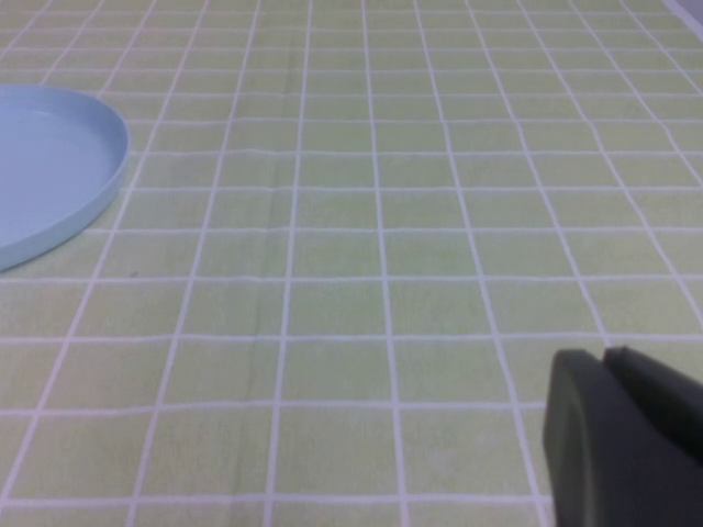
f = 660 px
> what is distance of the point at 672,112 to the camera
Roughly is fine.
47cm
> Find the distance between the point at 700,257 and the camera. Roughly is fine.
35cm
> Estimate, in the real 3D scene, the distance from the point at 672,112 to the point at 643,395. Roughly is fine.
43cm
> what's the gap in depth from the point at 643,395 to the point at 446,472
Roughly is fine.
16cm
